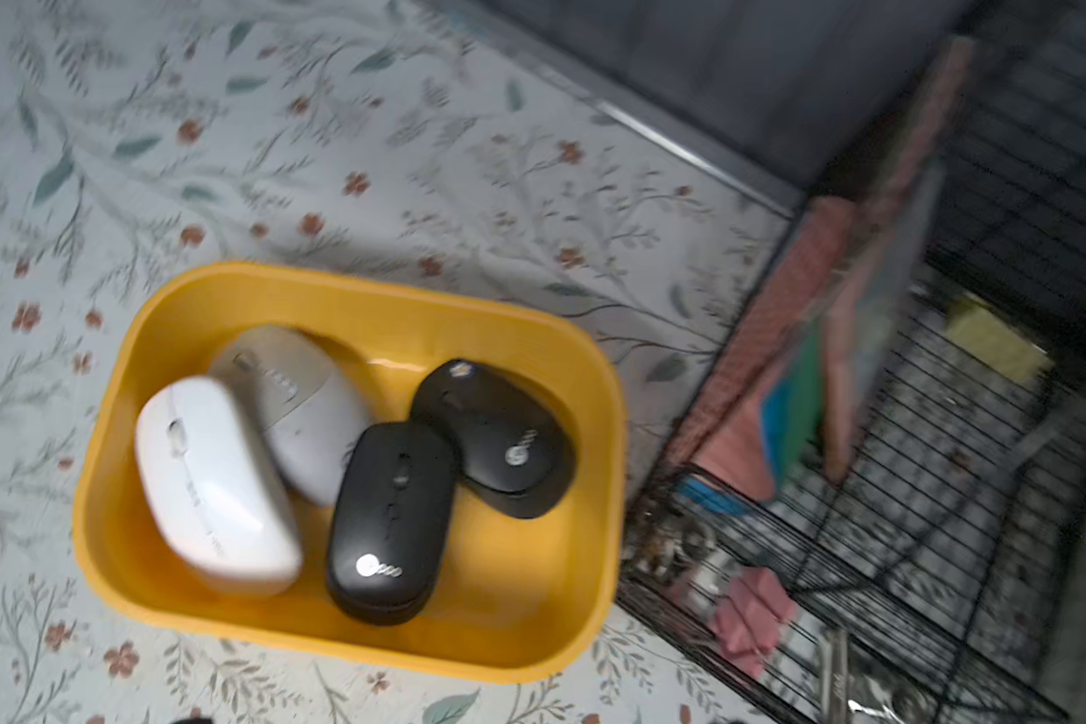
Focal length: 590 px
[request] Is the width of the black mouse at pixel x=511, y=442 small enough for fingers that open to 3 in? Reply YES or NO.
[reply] YES
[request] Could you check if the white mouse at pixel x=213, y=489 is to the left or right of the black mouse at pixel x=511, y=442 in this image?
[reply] left
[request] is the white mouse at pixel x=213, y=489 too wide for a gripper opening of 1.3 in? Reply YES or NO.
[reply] YES
